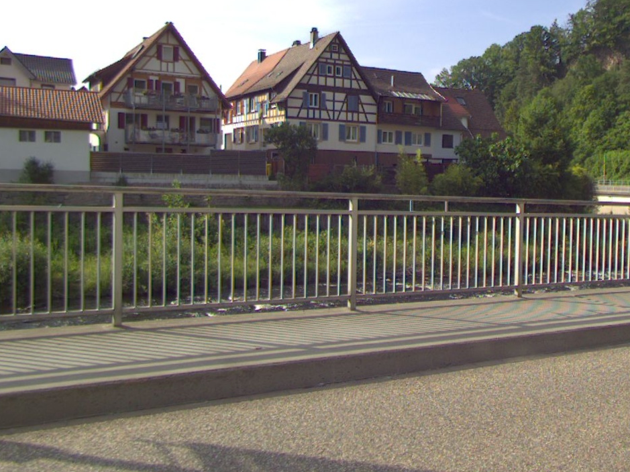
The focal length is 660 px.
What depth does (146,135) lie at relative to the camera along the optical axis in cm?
5362

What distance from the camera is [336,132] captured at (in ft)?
188

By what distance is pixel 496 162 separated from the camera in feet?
186

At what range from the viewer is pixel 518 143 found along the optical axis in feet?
192

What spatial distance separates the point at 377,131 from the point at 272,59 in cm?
1266

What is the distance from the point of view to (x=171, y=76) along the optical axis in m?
54.0

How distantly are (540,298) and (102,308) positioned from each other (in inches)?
200

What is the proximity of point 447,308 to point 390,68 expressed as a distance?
57.7 meters

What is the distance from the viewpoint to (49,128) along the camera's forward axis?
46107 millimetres

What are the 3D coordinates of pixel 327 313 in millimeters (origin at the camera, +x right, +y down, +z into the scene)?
(134, 771, 6950)

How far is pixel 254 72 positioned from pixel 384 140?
14.5m

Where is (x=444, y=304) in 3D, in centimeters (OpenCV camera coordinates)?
(149, 75, 753)

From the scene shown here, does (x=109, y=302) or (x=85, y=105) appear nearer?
(x=109, y=302)

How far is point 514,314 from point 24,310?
15.4 feet

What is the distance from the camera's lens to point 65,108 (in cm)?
4606

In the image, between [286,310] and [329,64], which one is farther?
[329,64]

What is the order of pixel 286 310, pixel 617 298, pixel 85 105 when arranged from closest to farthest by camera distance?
pixel 286 310
pixel 617 298
pixel 85 105

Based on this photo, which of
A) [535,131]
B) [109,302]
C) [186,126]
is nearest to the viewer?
[109,302]

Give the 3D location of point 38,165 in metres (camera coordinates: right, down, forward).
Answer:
(-17.88, -4.48, 44.54)

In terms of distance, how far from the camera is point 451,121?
63483 millimetres

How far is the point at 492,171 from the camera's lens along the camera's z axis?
56253 mm

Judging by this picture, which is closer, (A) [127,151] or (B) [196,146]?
(A) [127,151]

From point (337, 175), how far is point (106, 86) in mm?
18959
